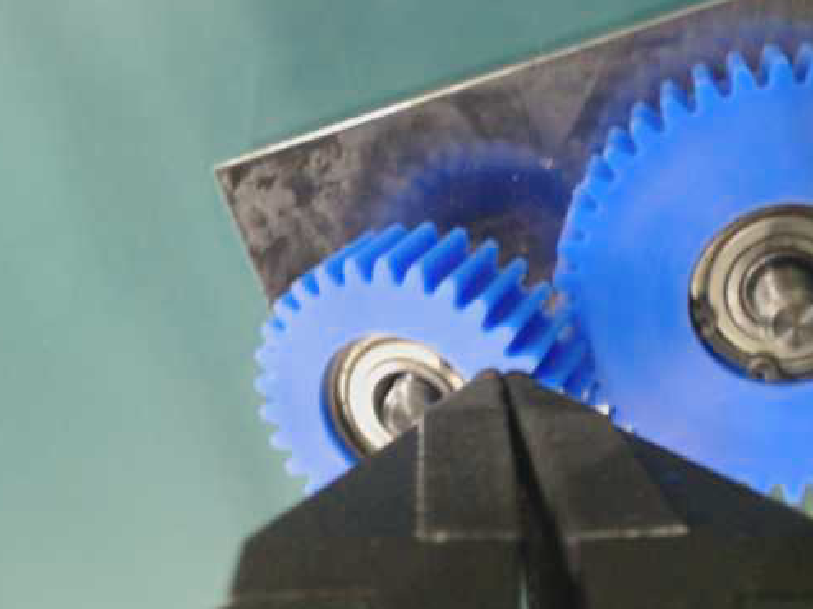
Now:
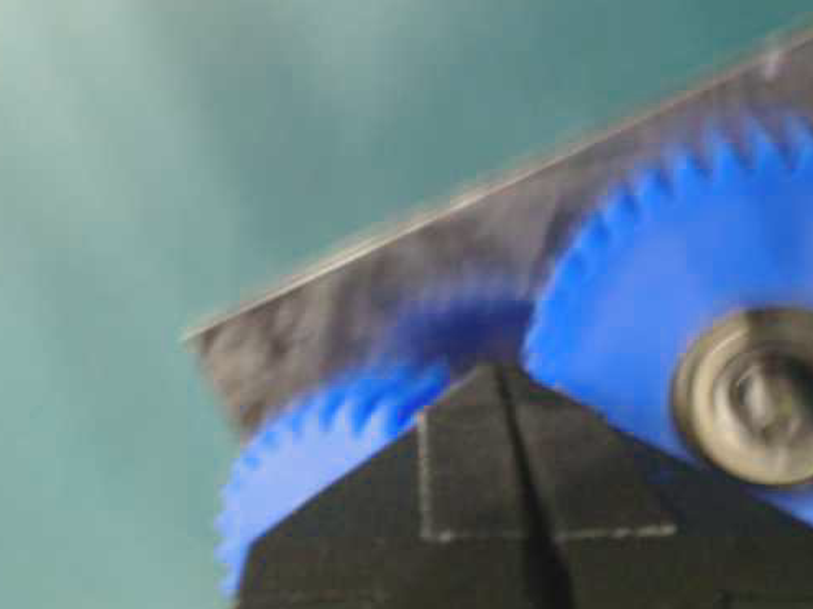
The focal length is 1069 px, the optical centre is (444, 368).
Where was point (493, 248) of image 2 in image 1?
[528, 118]
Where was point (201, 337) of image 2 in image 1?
[230, 169]
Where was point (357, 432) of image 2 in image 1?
[394, 275]
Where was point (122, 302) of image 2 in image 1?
[144, 127]
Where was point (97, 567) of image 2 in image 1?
[90, 381]
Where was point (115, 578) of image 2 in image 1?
[106, 393]
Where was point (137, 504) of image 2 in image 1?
[136, 325]
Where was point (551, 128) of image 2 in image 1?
[589, 9]
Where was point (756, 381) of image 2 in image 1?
[764, 269]
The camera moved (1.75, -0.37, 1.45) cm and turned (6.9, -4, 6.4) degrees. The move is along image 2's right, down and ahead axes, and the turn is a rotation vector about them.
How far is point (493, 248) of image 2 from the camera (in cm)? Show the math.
Same point in image 1: (528, 118)
Lens distortion: small
Without the rotation = (528, 118) rotated by (-6.9, 4, -6.4) degrees = (580, 237)
Parallax in x = 580 - 493 = 87 px
Pixels from centre = 580 - 444 = 136 px
Depth = (focal length * move right - pixels from centre * move ahead) / parallax = (1069 * 1.75 - 136 * 1.45) / 87 = (1870.75 - 197.2) / 87 = 1673.55 / 87 = 19.2 cm
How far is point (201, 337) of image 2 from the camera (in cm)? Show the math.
Same point in image 1: (230, 169)
Lens distortion: small
Without the rotation = (230, 169) rotated by (-6.9, 4, -6.4) degrees = (296, 321)
Parallax in x = 296 - 201 = 95 px
Pixels from centre = 296 - 444 = -148 px
Depth = (focal length * move right - pixels from centre * move ahead) / parallax = (1069 * 1.75 - (-148) * 1.45) / 95 = (1870.75 - (-214.6)) / 95 = 2085.35 / 95 = 22.0 cm
